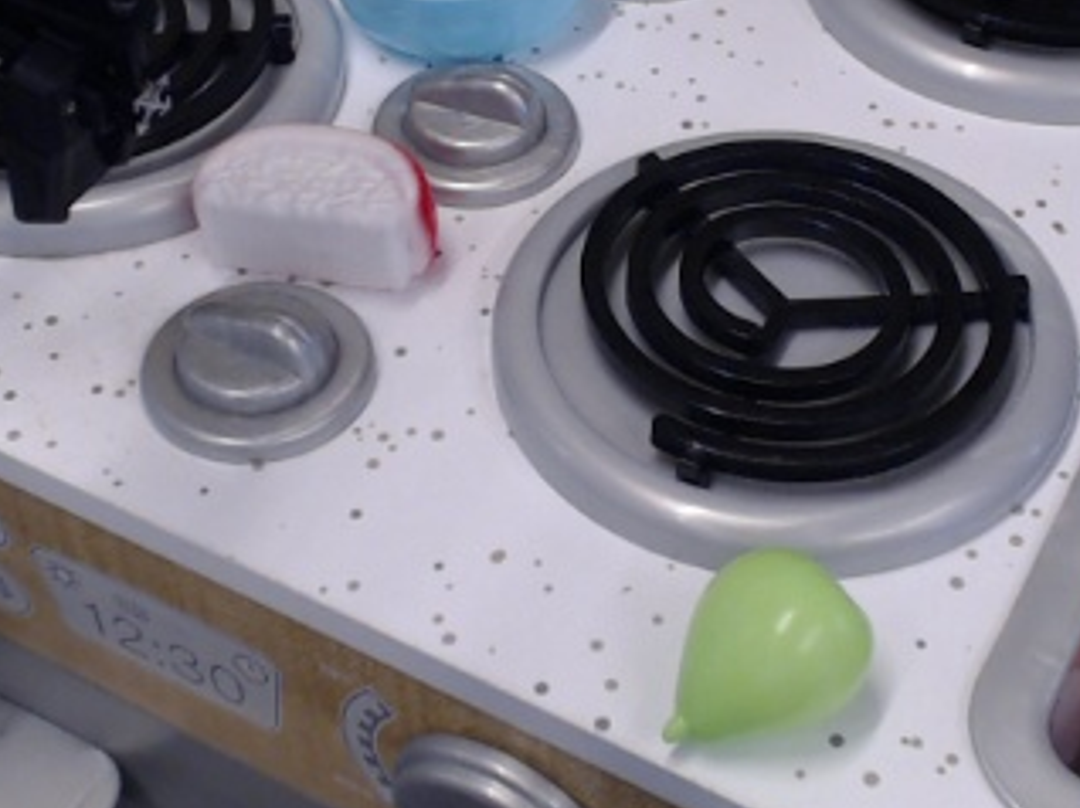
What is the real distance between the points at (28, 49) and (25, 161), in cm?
2.7
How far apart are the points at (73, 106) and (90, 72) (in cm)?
0.8
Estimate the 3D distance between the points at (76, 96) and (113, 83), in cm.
0.9
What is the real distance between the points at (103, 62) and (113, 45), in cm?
1.2
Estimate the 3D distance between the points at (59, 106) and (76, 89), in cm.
0.5
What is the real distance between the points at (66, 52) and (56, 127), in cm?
1.5
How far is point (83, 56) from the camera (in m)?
0.390
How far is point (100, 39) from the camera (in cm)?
39.2
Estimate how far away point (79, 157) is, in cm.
42.4
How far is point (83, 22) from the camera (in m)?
0.376
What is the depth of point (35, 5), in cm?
37.9
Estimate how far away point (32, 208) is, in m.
0.421
